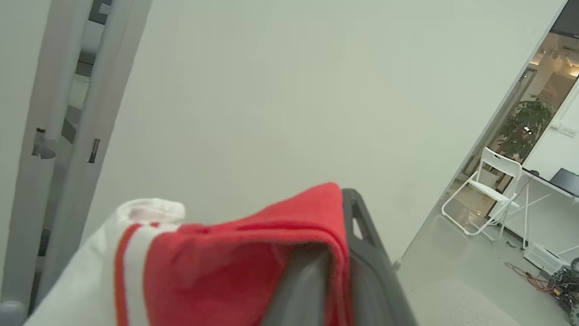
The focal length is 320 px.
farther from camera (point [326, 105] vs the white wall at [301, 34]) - Point [326, 105].
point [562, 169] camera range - 3.0 m.
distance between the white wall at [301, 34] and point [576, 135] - 3.9 m.
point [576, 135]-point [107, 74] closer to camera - Point [107, 74].
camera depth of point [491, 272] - 2.3 m.
